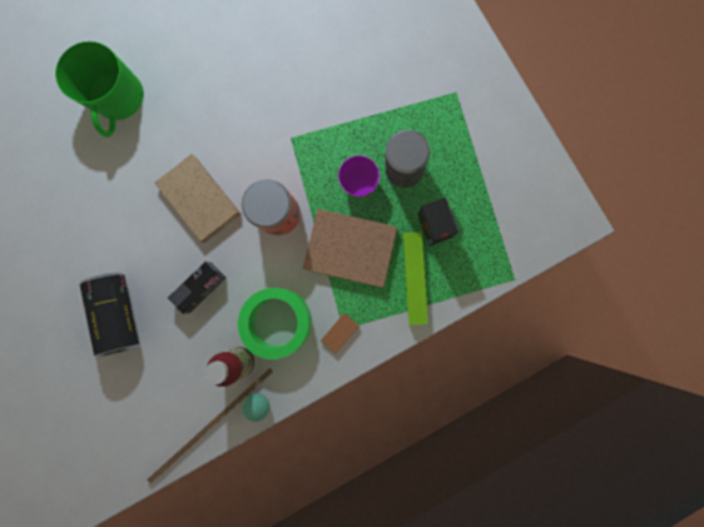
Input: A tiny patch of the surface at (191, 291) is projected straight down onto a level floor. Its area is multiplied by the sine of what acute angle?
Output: about 90 degrees
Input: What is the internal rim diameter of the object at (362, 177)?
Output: about 2.5 inches
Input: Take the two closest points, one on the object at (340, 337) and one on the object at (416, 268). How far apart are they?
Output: about 3.1 inches
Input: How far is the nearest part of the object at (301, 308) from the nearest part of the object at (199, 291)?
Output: about 2.3 inches
